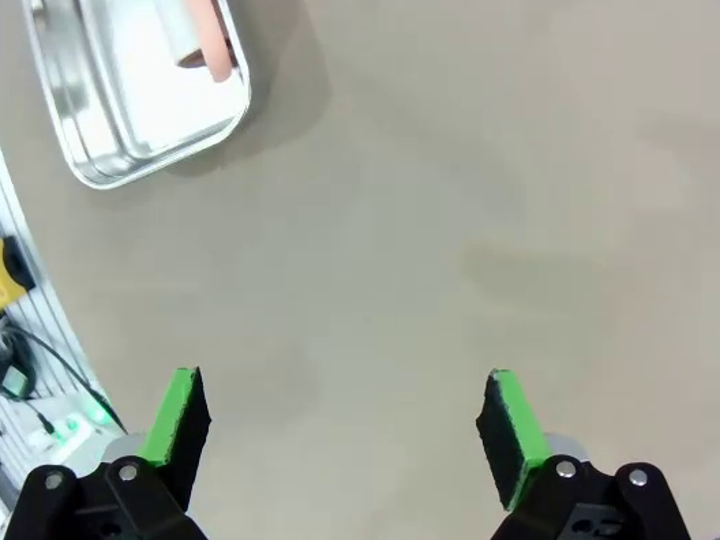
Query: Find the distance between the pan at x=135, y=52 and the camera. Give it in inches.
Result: About 11.2 in
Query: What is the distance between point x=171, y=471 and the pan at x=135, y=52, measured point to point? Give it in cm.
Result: About 28.7 cm
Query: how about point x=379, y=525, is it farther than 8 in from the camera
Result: Yes
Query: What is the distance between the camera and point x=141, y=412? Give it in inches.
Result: About 15.1 in
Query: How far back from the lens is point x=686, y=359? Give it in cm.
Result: About 30.8 cm
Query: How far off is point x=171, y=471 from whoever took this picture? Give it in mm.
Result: About 101 mm
